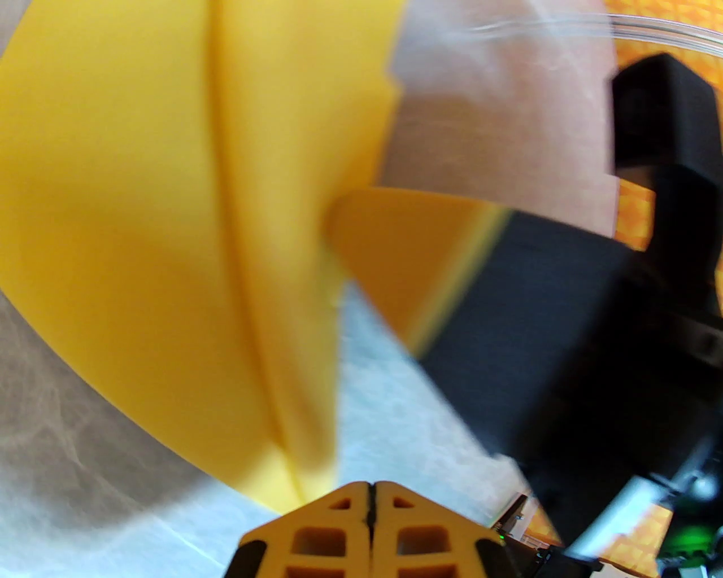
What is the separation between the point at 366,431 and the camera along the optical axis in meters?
0.134

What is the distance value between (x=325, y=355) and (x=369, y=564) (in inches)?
2.44

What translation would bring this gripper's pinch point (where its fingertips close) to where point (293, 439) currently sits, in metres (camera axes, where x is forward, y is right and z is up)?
(0.014, -0.014, 0.006)

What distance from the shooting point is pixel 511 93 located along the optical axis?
15.1cm

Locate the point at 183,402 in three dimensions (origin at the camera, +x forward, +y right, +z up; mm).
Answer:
(80, -42, -23)

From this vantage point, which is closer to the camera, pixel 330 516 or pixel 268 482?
pixel 330 516

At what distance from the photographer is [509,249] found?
0.068m

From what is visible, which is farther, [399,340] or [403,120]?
[403,120]

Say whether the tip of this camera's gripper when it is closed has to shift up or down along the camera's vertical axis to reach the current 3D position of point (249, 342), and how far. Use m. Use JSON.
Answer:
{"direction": "up", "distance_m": 0.036}

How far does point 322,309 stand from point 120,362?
0.054 m

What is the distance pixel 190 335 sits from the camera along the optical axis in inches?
3.08

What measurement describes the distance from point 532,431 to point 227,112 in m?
0.096

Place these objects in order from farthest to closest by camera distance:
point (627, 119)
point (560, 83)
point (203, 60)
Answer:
1. point (560, 83)
2. point (627, 119)
3. point (203, 60)

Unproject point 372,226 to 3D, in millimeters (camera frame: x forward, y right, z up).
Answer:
(83, 3, 17)

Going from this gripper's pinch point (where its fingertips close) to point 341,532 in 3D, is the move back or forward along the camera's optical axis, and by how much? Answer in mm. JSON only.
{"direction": "back", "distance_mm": 24}

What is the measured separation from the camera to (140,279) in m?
0.067

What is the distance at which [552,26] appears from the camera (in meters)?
0.178

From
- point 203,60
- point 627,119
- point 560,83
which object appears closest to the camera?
point 203,60

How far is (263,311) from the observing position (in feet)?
0.289

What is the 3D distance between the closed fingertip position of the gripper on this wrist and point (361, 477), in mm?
54

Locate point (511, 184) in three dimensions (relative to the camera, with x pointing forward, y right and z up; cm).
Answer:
(16.6, 7.3, 5.8)

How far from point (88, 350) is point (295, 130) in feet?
0.219

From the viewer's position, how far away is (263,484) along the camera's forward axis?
104 millimetres

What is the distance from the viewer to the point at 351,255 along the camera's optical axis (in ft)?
0.277

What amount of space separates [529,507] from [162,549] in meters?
0.525

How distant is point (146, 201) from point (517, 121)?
16.8cm

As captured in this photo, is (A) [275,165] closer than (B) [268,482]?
Yes
